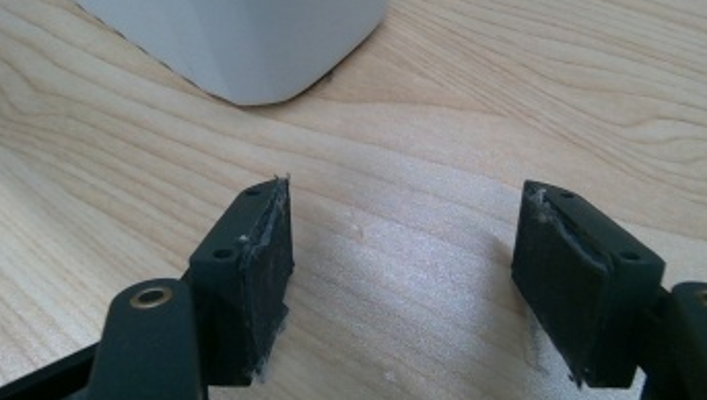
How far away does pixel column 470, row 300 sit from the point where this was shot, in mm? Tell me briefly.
Pixel column 470, row 300 sits 103 mm from the camera.
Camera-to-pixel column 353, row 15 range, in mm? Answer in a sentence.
From the lens, pixel column 353, row 15 is about 127 mm away.
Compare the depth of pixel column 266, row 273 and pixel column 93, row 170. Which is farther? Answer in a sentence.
For pixel column 266, row 273 versus pixel column 93, row 170, the deeper object is pixel column 93, row 170.
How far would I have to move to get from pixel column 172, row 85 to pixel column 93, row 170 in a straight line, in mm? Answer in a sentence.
In the real scene, pixel column 172, row 85 and pixel column 93, row 170 are separated by 34 mm, point to point.
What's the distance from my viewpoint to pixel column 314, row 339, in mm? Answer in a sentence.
The camera sees pixel column 314, row 339 at a depth of 100 mm.
